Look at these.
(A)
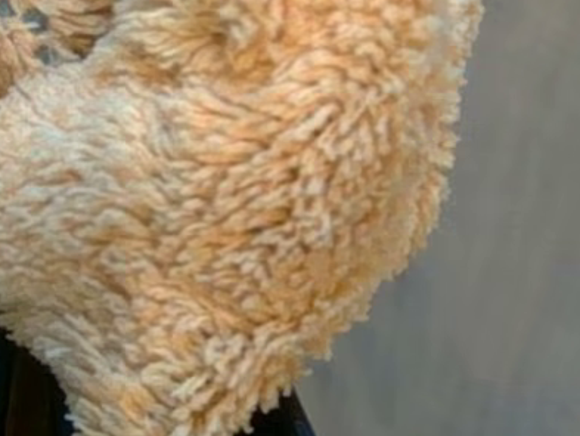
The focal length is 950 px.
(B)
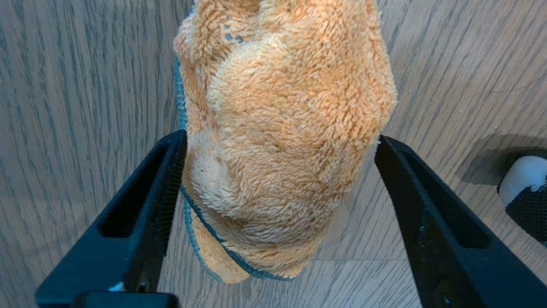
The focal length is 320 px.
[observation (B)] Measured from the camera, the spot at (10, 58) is 5 in away.
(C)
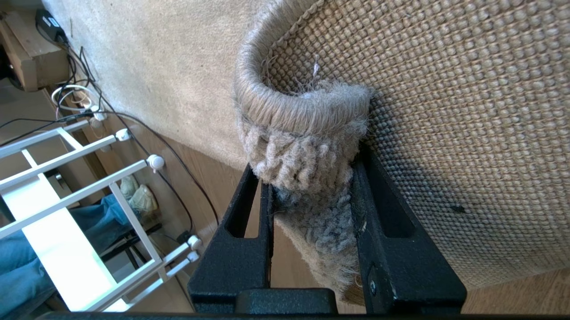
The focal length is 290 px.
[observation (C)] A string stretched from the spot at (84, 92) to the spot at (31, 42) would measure 9 in.
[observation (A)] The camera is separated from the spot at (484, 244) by 8 in.
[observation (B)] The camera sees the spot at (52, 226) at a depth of 7 in.
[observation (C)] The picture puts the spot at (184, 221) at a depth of 45 in.
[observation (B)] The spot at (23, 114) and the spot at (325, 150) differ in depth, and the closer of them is the spot at (325, 150).
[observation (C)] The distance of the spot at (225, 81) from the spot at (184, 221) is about 33 in.
